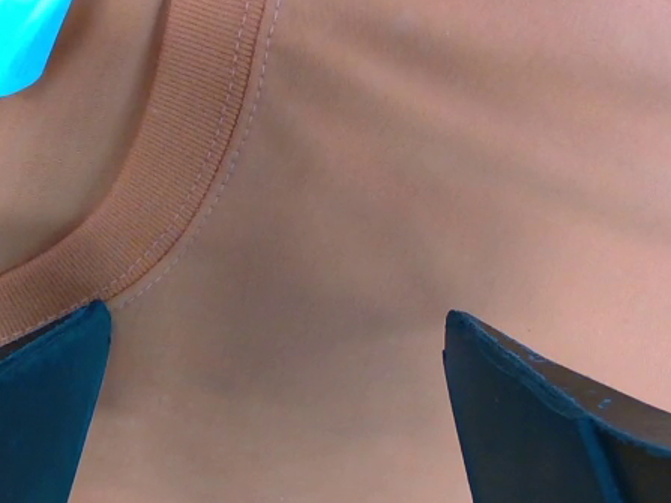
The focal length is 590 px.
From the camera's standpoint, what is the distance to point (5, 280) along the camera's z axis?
0.449 ft

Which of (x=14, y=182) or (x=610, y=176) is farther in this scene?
(x=610, y=176)

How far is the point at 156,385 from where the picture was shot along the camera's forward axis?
163 mm

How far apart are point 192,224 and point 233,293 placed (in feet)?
0.08

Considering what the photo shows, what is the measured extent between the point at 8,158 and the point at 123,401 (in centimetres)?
7.3

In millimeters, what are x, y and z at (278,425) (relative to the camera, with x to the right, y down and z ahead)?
(-18, 54, 183)

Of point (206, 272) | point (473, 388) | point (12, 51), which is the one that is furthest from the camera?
point (206, 272)

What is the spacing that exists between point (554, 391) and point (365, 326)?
0.09 m

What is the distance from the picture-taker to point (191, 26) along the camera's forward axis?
0.13 m

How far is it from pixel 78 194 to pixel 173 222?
2.3 centimetres

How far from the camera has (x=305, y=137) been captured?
14.9cm

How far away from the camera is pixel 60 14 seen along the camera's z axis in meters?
0.11

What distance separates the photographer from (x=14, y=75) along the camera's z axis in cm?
11.0

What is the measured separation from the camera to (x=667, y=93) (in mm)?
181

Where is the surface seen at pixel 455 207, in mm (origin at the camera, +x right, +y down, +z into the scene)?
(34, -13, 172)

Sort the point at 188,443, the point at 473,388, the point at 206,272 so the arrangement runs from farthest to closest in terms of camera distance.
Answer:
the point at 188,443
the point at 206,272
the point at 473,388

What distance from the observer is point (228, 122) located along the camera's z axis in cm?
14.1

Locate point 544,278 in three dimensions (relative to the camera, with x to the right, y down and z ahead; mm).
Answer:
(67, 9, 194)

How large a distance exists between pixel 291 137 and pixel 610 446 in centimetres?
10.2

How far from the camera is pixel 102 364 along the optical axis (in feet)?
0.47

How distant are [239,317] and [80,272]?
4.4 centimetres

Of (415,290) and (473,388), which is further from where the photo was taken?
(415,290)

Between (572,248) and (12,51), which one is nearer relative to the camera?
(12,51)
